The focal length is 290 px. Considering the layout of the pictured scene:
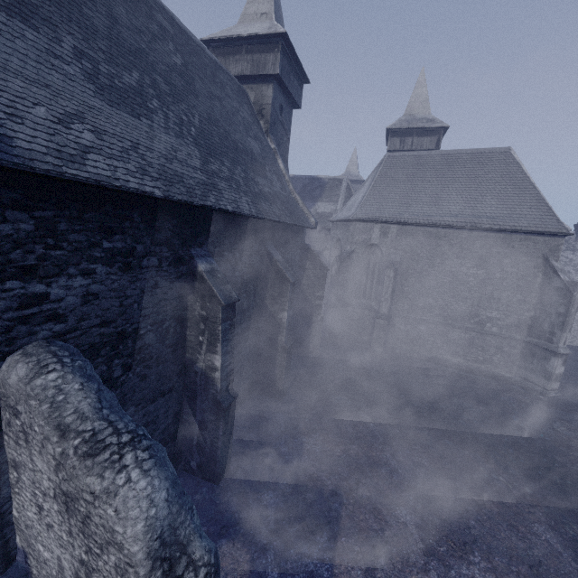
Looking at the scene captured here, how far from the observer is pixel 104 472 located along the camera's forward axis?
316 centimetres

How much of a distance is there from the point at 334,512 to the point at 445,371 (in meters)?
11.3

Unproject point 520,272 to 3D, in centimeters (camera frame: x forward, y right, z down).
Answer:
(1400, 1122, -81)

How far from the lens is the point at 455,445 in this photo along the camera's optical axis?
978cm

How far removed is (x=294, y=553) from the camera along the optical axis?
19.7 ft

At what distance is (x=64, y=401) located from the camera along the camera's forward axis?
3502mm

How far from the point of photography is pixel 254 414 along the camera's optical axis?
10.4 meters

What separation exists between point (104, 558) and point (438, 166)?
67.4ft

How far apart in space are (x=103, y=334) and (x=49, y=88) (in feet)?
12.5

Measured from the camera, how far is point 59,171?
360 centimetres

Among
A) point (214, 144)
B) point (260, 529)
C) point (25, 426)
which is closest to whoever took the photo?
point (25, 426)

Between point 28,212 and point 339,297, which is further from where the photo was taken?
point 339,297

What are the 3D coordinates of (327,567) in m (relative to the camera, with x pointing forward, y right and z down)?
(5.81, 0.77, 5.60)

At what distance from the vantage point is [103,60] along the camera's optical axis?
222 inches

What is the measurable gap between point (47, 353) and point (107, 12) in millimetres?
7444

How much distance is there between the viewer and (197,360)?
7043 millimetres

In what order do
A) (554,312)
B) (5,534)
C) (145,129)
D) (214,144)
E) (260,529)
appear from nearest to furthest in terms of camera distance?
(5,534)
(145,129)
(260,529)
(214,144)
(554,312)

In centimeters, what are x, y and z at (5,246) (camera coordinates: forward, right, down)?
(352, -345, -52)

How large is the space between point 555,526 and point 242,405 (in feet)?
30.4

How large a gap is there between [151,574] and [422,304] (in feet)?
53.2

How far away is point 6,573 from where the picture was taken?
402 cm

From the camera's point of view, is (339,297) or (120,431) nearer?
(120,431)

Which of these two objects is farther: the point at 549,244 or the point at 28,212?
the point at 549,244
